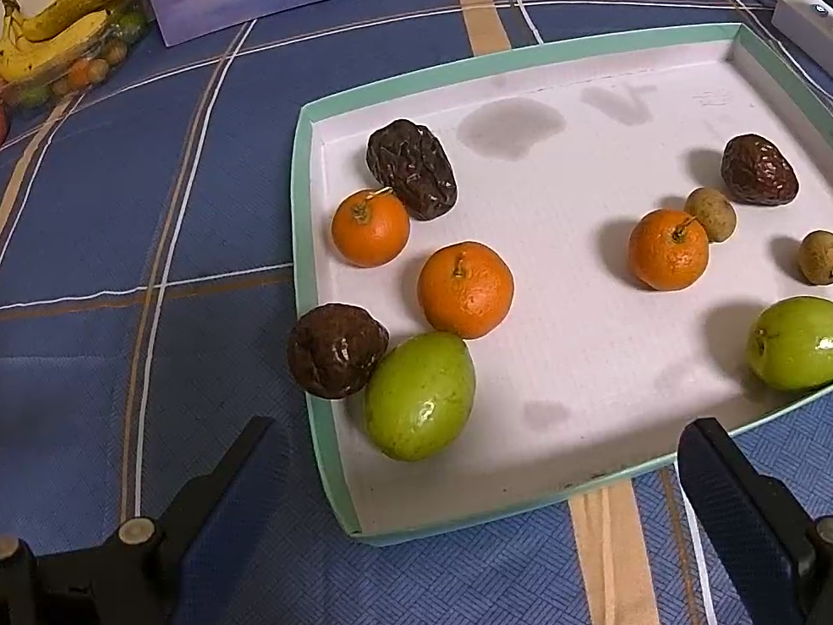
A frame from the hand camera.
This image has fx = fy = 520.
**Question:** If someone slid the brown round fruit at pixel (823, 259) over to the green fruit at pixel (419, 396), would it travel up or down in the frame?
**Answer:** Down

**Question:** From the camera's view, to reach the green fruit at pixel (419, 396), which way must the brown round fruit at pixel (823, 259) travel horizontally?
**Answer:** Left

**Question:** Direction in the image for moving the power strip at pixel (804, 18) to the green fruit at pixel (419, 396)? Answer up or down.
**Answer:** Down

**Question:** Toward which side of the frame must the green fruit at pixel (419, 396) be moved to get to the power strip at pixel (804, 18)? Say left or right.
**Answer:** Right

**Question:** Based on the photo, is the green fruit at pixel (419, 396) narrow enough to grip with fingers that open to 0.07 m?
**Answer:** Yep

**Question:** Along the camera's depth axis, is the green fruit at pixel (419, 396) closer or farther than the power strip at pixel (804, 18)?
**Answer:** Closer

